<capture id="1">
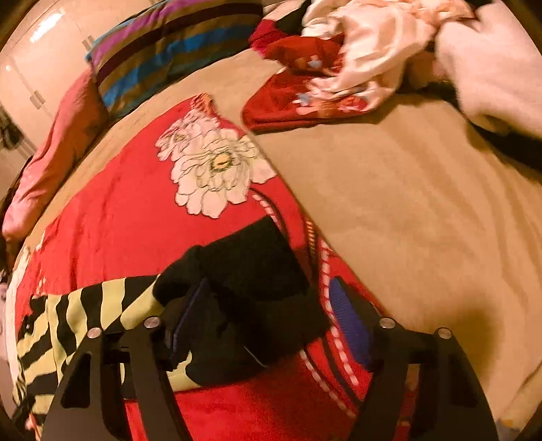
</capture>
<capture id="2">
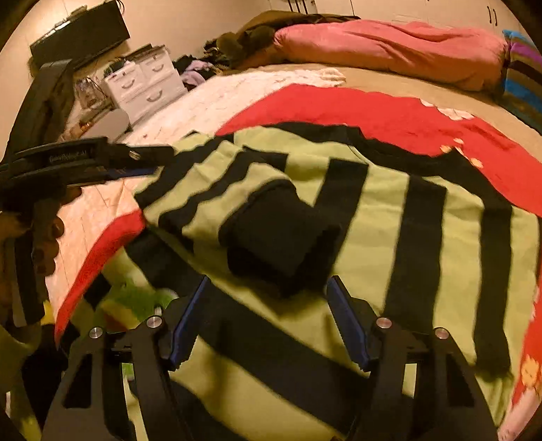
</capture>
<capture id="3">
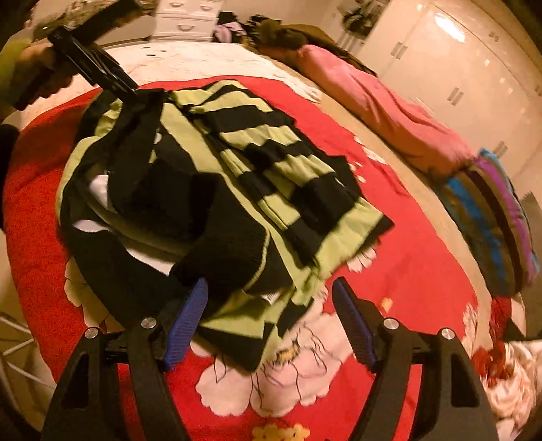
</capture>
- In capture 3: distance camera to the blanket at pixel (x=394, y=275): 273 mm
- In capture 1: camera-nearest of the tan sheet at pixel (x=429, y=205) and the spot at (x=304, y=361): the spot at (x=304, y=361)
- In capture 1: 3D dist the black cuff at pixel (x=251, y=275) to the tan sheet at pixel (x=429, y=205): 150 mm
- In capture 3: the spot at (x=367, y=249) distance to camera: 284 mm
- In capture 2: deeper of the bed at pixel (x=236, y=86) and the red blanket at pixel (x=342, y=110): the bed
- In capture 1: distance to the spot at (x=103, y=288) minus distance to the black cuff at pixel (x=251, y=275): 50 mm
